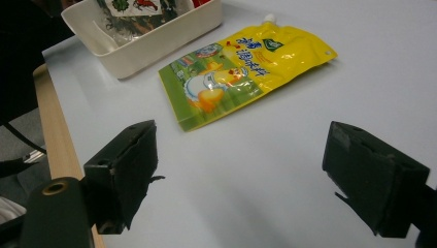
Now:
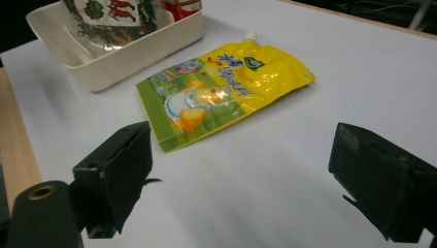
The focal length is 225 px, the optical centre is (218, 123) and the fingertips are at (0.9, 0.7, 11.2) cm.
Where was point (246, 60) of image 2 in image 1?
[265, 42]
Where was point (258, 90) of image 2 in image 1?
[276, 70]
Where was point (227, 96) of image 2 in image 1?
[244, 77]
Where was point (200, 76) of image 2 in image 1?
[218, 59]
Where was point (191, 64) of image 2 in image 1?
[210, 49]
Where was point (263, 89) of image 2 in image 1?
[281, 68]
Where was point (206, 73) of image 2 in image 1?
[224, 56]
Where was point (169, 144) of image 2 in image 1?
[188, 123]
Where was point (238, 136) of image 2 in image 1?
[256, 115]
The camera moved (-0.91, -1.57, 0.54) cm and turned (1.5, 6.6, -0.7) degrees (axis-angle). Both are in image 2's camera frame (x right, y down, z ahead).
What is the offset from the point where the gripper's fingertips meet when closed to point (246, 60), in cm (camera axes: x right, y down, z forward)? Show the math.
In image 1: (265, 42)
Lens distortion: small
Without the rotation = (265, 42) rotated by (-1.5, -6.6, 0.7) degrees = (239, 50)
Disparity in y = 50 - 60 = -10 px
Pixels from centre = 50 - 123 = -73 px
Depth = (focal length × move down - pixels from centre × move ahead) / disparity = (225 × (-1.57) - (-73) × 0.54) / (-10) = (-353.25 - (-39.42)) / (-10) = -313.83 / (-10) = 31.4 cm
Right of the camera = (x - centre x) × depth / focal length = (246 - 218) × 31.4 / 225 = 3.9 cm
Down from the camera = (y - centre y) × depth / focal length = (60 - 123) × 31.4 / 225 = -8.8 cm
From the fingertips = (right, down, depth) - fingertips = (3.9, -8.8, 31.4) - (0.9, 0.7, 11.2) = (3.0, -9.5, 20.2) cm
Between the fingers? no
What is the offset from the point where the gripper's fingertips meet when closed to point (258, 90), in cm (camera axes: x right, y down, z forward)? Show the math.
In image 1: (276, 70)
Lens distortion: small
Without the rotation = (276, 70) rotated by (-1.5, -6.6, 0.7) degrees = (249, 78)
Disparity in y = 78 - 90 = -12 px
Pixels from centre = 78 - 123 = -45 px
Depth = (focal length × move down - pixels from centre × move ahead) / disparity = (225 × (-1.57) - (-45) × 0.54) / (-12) = (-353.25 - (-24.3)) / (-12) = -328.95 / (-12) = 27.4 cm
Right of the camera = (x - centre x) × depth / focal length = (258 - 218) × 27.4 / 225 = 4.9 cm
Down from the camera = (y - centre y) × depth / focal length = (90 - 123) × 27.4 / 225 = -4.0 cm
From the fingertips = (right, down, depth) - fingertips = (4.9, -4.0, 27.4) - (0.9, 0.7, 11.2) = (4.0, -4.7, 16.2) cm
Between the fingers? no
